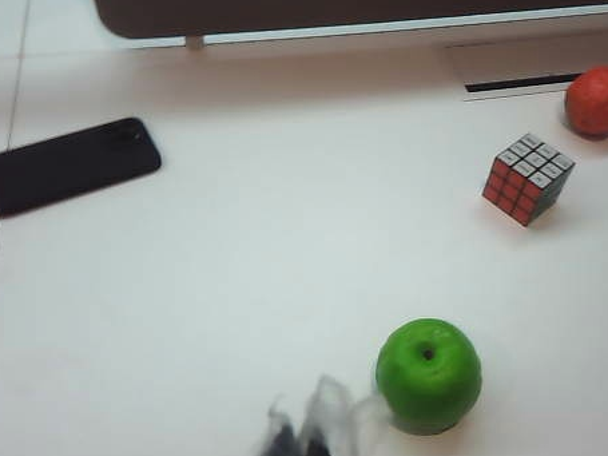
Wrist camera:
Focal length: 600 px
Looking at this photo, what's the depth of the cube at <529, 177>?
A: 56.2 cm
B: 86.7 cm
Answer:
A
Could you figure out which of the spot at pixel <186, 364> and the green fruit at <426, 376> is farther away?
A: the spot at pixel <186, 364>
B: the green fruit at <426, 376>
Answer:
A
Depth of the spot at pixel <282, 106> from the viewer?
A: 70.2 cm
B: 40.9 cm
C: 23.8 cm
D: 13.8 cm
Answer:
A
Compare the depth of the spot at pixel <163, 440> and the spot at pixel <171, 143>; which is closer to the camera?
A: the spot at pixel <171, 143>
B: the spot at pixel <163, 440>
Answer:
B
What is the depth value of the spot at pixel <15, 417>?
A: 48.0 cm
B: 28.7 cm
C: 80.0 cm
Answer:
A
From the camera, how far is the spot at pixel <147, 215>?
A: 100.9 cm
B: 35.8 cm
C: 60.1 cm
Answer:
C
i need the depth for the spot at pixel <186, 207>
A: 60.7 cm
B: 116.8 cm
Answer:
A
